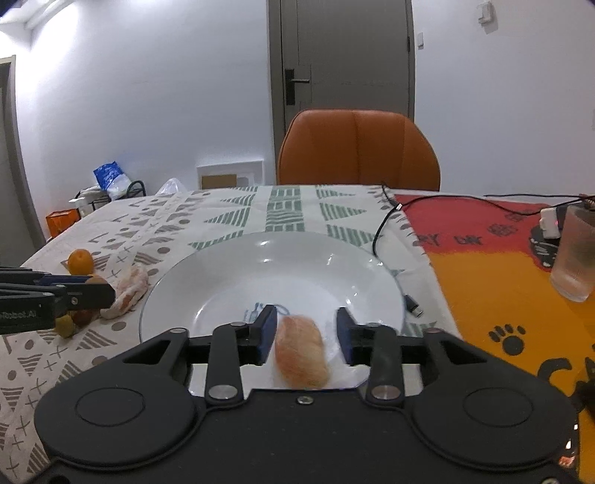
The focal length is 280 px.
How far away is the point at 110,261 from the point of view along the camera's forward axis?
0.319 metres

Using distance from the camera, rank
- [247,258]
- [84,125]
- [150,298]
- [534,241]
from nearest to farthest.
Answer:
[150,298], [247,258], [534,241], [84,125]

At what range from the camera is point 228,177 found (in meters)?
1.718

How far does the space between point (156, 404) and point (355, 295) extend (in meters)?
0.205

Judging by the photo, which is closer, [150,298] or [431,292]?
[150,298]

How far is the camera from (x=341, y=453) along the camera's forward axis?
3.9cm

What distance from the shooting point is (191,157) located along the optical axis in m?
1.688

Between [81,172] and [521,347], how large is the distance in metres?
2.641

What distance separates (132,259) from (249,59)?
1573 mm

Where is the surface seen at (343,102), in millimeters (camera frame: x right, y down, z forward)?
(235, -865, 1517)

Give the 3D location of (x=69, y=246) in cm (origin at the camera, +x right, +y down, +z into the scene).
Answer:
(-42.7, 0.2, 36.9)

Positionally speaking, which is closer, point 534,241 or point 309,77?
point 534,241

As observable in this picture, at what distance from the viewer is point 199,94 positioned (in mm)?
1491

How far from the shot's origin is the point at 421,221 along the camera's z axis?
1.374 ft

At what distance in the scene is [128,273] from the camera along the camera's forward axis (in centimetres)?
27.4

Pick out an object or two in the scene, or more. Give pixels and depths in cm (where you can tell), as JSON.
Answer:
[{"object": "plate", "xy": [283, 268], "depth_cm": 28.2}, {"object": "black cable", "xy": [383, 219]}, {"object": "frosted cup", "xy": [576, 253]}]

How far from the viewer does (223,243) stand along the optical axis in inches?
11.11

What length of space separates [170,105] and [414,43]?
162.1cm
